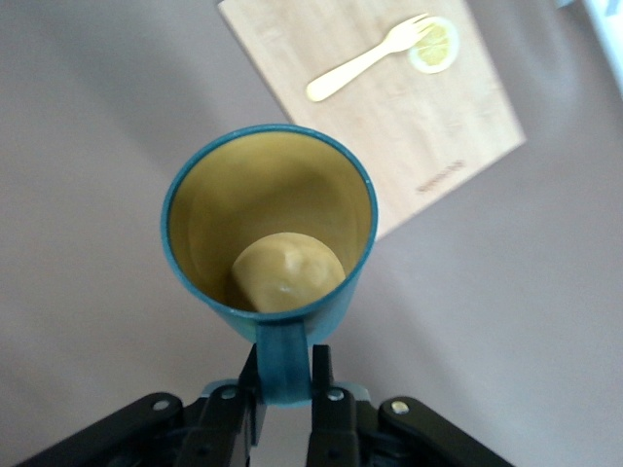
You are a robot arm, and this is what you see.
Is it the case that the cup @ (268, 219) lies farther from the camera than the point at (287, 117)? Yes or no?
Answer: no
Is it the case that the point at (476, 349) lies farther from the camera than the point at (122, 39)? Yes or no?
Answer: yes
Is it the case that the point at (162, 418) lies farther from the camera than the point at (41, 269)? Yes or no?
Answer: no
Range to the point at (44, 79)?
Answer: 407 millimetres
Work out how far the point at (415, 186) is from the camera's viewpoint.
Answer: 488 millimetres
